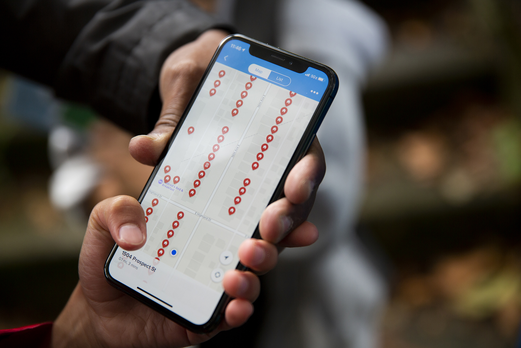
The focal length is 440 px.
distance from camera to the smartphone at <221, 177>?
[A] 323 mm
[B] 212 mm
[B] 212 mm
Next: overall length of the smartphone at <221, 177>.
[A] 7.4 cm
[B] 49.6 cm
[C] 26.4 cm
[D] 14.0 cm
[D] 14.0 cm
